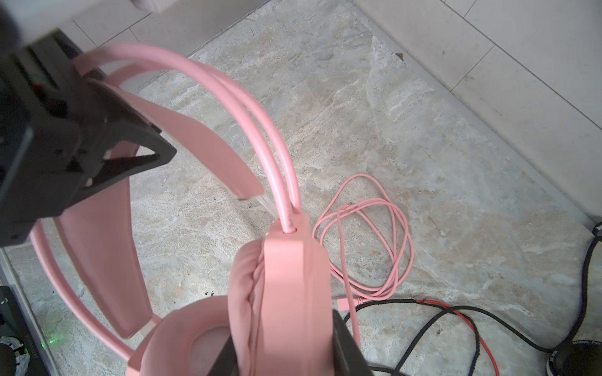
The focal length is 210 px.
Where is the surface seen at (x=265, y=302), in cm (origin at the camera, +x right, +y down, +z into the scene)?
(-0.8, 3.1, 7.1)

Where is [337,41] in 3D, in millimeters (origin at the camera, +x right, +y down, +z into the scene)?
(90, -285, 400)

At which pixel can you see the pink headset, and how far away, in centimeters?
(286, 260), 7.5 centimeters

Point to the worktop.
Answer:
(423, 130)

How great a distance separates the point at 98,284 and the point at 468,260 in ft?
1.399

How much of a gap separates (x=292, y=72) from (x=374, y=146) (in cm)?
19.6

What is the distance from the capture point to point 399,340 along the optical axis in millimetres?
289

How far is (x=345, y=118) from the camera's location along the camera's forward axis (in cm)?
36.4

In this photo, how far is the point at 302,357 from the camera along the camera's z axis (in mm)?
68

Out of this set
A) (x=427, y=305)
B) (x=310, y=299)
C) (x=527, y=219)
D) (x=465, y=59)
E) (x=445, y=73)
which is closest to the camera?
(x=310, y=299)

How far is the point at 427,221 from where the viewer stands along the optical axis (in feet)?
1.061

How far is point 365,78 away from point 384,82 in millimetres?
35

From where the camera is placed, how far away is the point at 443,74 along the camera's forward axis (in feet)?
1.266

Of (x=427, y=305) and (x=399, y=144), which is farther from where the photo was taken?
(x=399, y=144)

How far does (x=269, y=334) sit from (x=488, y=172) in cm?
43.0

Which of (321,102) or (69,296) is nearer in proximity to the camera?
(69,296)

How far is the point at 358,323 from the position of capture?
0.295m

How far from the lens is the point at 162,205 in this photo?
33.7 cm

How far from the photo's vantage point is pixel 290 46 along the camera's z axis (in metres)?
0.399
